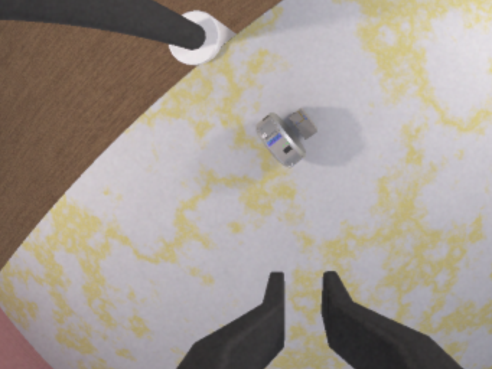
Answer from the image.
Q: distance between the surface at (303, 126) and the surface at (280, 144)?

0.05 metres

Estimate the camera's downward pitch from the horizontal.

71°

